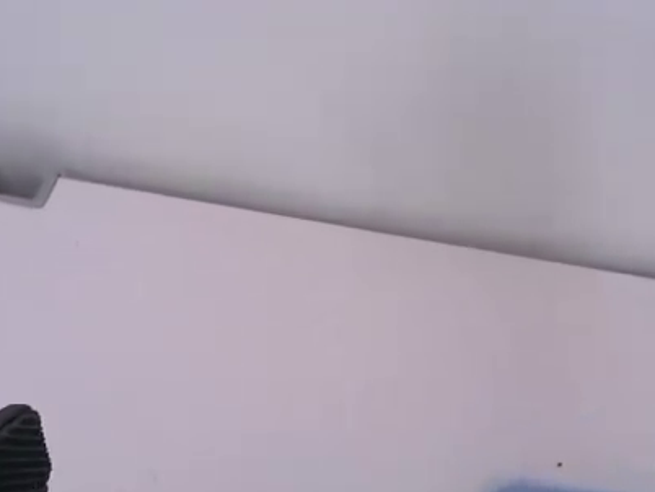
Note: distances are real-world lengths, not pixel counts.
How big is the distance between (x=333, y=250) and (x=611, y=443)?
0.234 metres

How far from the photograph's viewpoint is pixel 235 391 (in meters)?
0.414

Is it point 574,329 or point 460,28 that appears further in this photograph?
point 574,329

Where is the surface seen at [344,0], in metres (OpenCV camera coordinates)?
(0.010, -0.147, 0.375)

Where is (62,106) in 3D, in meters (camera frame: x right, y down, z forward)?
(-0.194, -0.102, 0.466)

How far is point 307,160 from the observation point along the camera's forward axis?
480mm

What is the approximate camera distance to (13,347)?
1.347 feet

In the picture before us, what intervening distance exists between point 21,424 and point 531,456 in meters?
0.382

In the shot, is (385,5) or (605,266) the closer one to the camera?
(385,5)

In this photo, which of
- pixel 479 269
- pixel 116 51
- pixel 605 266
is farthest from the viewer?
pixel 605 266

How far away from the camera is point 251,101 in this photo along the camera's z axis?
17.44 inches

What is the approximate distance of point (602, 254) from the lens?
526 mm

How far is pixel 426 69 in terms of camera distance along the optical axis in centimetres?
40.6

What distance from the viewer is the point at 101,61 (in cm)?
43.0

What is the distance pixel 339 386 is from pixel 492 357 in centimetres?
11.3

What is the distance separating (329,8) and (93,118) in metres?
0.202

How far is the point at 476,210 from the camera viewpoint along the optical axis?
0.502 meters

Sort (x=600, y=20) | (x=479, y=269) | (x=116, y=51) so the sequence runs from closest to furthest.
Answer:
1. (x=600, y=20)
2. (x=116, y=51)
3. (x=479, y=269)

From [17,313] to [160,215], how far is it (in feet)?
0.389

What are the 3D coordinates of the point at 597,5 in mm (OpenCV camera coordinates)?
(157, -140, 358)

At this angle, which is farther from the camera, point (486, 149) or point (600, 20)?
point (486, 149)

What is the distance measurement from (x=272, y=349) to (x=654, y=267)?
1.085 ft

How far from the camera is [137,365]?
16.35 inches
